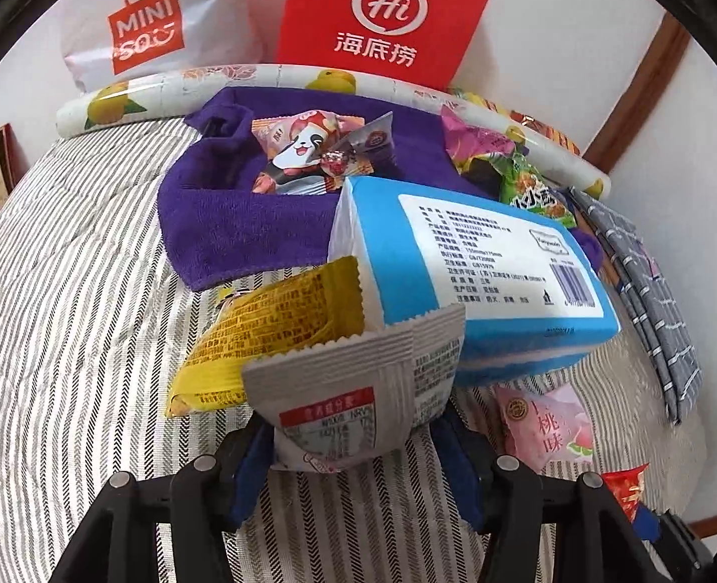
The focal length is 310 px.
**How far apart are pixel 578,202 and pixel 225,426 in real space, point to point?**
about 0.457 m

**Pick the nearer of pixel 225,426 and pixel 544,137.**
pixel 225,426

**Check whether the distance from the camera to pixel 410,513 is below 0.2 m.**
yes

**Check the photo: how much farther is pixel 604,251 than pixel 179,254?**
about 0.161 m

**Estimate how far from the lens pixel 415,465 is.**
about 0.117 m

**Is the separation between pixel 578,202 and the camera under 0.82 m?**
yes

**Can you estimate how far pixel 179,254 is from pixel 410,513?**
about 0.162 m

